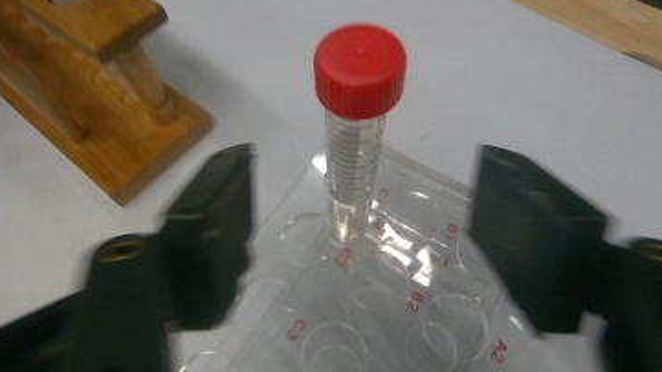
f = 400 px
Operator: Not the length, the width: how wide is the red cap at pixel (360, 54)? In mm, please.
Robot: approximately 19 mm
